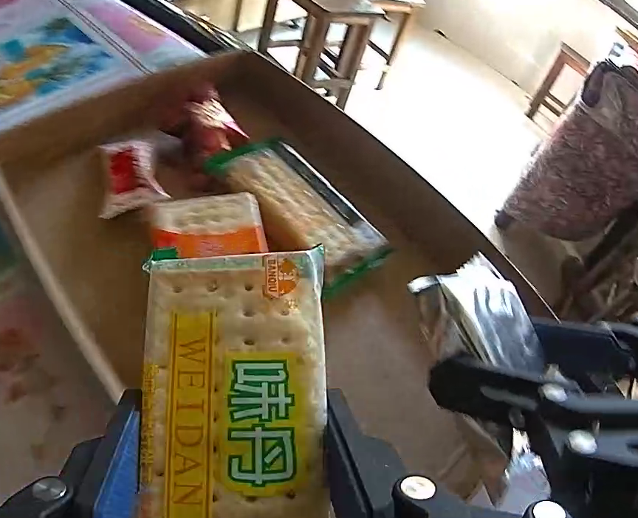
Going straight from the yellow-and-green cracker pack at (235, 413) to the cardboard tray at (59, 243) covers 18.2 centimetres.
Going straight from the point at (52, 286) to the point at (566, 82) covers 287.3 centimetres.
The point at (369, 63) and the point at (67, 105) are 186.3 centimetres apart.
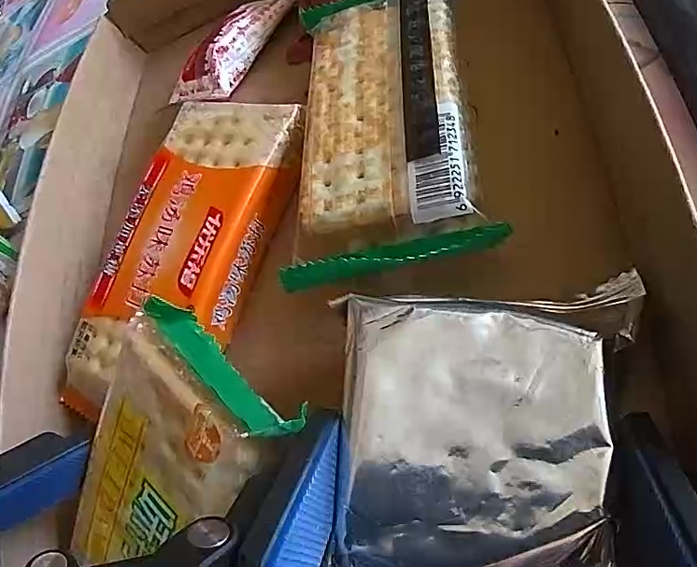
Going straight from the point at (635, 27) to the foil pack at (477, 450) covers 15.6 centimetres.
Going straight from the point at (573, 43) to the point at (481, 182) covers 5.6 centimetres.
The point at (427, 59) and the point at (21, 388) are 17.7 centimetres apart.
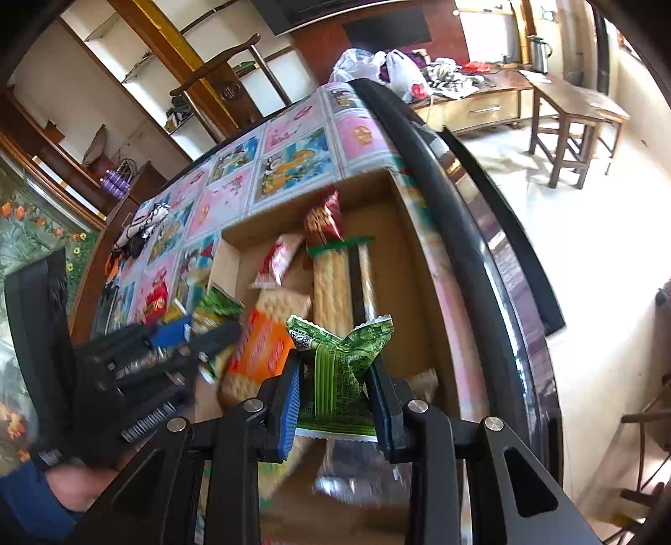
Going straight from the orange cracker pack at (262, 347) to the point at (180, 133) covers 164.0 centimetres.
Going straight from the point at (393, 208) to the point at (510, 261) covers 12.4 centimetres.
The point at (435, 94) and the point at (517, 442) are 149.9 centimetres apart.
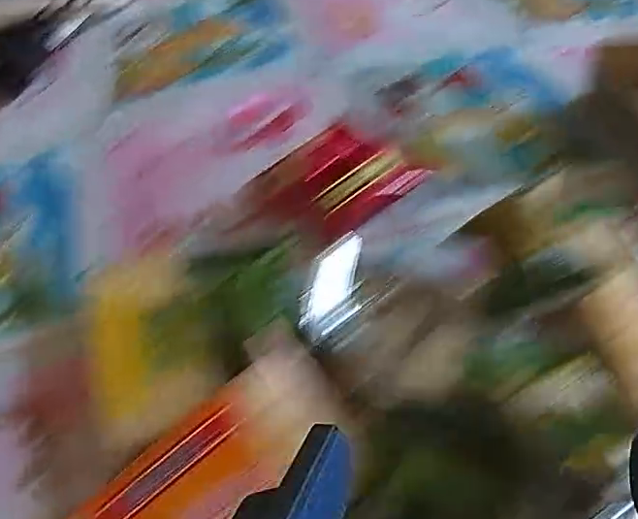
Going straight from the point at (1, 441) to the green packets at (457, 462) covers 19.5 centimetres.
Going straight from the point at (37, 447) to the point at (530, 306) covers 21.1 centimetres.
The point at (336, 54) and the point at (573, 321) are 25.4 centimetres apart.
